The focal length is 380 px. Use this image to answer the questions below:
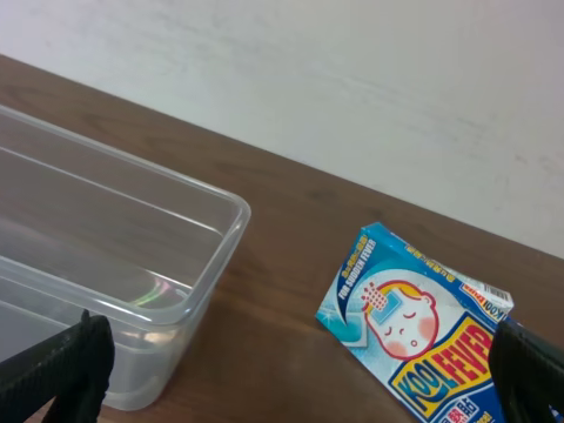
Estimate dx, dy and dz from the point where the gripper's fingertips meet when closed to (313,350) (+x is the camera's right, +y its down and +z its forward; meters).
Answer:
(0.021, 0.079, 0.216)

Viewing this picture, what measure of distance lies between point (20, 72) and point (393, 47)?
0.55 metres

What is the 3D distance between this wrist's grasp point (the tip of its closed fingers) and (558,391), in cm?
5.4

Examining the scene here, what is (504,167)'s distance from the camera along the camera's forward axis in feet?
1.86

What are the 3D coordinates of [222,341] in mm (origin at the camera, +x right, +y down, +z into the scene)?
(-45, 99, 294)

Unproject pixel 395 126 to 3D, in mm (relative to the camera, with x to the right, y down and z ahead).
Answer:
(172, -128, 566)

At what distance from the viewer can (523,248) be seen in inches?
24.08

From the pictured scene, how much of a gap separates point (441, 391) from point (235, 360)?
15.0 centimetres

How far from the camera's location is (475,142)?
55.7 centimetres

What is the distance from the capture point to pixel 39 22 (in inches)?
23.05

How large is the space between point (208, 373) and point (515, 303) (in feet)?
1.29

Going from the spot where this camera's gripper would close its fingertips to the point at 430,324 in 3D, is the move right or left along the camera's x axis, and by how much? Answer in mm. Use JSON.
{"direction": "right", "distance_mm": 101}

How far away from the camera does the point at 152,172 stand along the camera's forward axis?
284 mm

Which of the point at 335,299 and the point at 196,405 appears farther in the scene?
the point at 335,299

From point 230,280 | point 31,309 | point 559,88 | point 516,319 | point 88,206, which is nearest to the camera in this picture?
point 31,309

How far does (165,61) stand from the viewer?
57.6cm

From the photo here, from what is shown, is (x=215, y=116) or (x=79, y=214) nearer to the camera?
(x=79, y=214)

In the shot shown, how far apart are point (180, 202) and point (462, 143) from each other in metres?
0.45

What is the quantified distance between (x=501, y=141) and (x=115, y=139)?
544 mm

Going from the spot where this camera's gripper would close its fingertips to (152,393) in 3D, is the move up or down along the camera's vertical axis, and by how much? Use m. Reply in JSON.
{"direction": "down", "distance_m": 0.074}

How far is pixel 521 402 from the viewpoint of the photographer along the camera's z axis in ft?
0.27

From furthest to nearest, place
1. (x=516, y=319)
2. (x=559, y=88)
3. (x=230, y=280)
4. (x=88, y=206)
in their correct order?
(x=559, y=88) > (x=516, y=319) > (x=230, y=280) > (x=88, y=206)

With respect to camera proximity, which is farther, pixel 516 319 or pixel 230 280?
pixel 516 319

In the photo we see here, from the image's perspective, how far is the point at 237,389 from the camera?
0.26m

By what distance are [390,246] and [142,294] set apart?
0.649 feet

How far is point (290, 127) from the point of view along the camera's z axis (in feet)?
1.94

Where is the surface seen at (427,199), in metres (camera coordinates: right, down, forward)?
(0.239, -0.020, 0.614)
